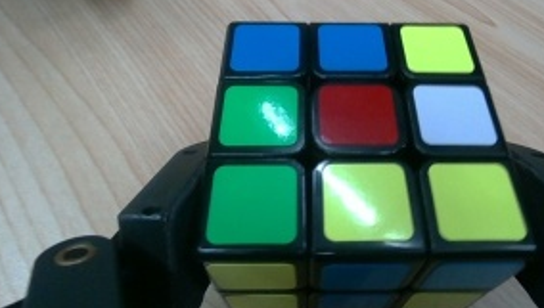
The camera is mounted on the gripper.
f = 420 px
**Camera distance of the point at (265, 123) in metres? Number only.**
0.070

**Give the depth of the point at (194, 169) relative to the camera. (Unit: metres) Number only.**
0.078

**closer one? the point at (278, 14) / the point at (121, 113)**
point at (121, 113)

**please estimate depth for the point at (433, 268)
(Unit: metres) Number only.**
0.060

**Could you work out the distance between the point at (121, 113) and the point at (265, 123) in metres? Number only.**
0.102

